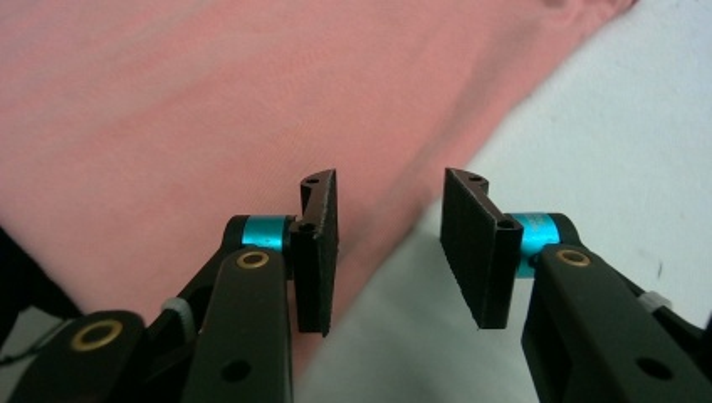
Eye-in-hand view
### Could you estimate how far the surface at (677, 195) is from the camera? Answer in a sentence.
Seen from the camera, the surface at (677, 195) lies at a depth of 115mm.

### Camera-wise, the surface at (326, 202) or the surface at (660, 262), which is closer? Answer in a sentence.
In the depth comparison of the surface at (326, 202) and the surface at (660, 262), the closer one is the surface at (326, 202).

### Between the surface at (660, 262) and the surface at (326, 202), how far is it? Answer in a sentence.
distance from the surface at (326, 202) to the surface at (660, 262) is roughly 99mm

